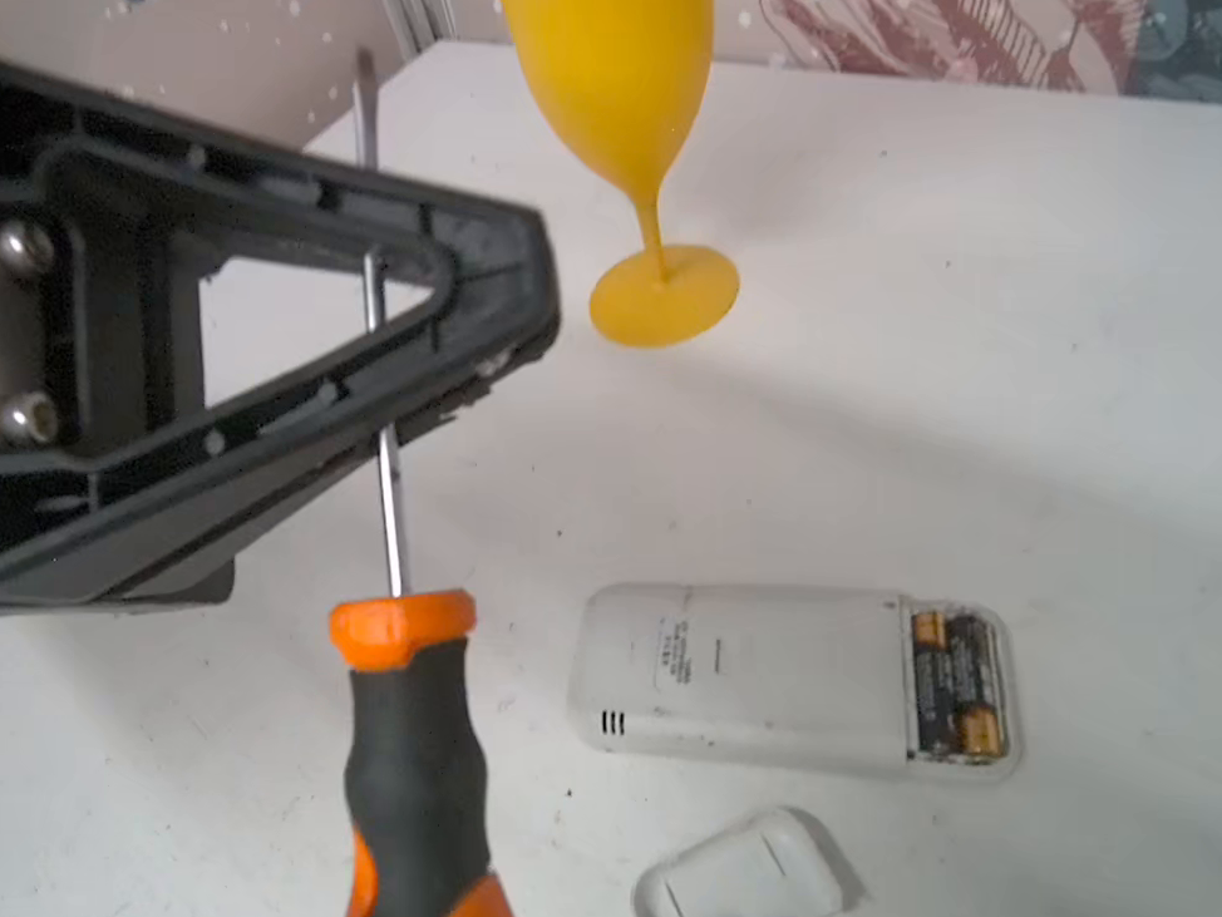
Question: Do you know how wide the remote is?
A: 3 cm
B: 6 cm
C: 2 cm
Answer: B

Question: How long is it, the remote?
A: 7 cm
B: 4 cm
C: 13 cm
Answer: C

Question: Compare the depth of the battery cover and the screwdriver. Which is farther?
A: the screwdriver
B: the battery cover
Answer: B

